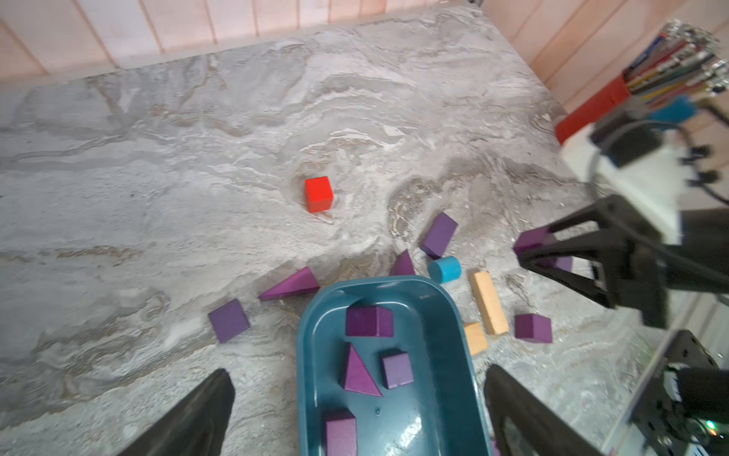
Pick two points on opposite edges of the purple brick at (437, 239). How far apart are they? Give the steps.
Actual size ≈ 6.1 cm
Opposite edges: (429, 255), (449, 217)
Size in the image = √((449 - 429)² + (255 - 217)²) = 43 px
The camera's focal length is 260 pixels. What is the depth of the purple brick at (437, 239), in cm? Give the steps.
Depth = focal length · actual size / size in the image = 260 · 6.1 / 43 = 36.9 cm
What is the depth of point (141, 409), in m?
0.226
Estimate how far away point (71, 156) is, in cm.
27.9
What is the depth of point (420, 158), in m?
0.397
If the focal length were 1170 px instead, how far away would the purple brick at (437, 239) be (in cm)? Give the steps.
Depth = focal length · actual size / size in the image = 1170 · 6.1 / 43 = 166.0 cm
